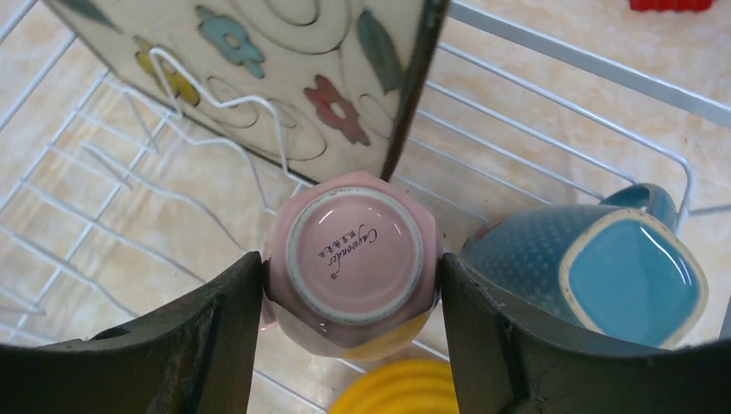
If the blue cup @ (595, 262) slid sideways at a constant speed, which way, left or right, would get it out of the photo later?

left

Would a gripper nudging the dish rack @ (100, 164) straight to the image's closest side edge push it right or left?

left

If the blue cup @ (595, 262) were pushed toward the right edge of the photo, would it get horizontally farther from the pink cup @ (351, 252)?

yes

